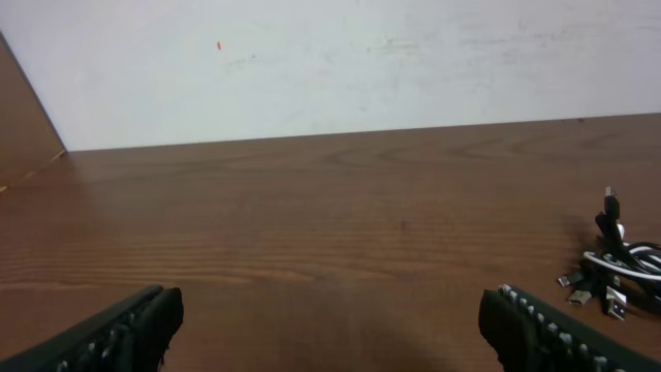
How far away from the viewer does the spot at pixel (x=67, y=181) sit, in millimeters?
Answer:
Its depth is about 550 mm.
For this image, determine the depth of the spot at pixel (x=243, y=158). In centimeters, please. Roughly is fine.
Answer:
56 cm or so.
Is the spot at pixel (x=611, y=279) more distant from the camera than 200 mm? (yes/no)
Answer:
Yes
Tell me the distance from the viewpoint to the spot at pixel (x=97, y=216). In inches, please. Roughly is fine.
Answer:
The depth is 18 in.
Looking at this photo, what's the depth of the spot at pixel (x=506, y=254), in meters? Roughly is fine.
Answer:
It's about 0.33 m away.
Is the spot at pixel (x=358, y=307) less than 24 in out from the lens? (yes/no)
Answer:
Yes
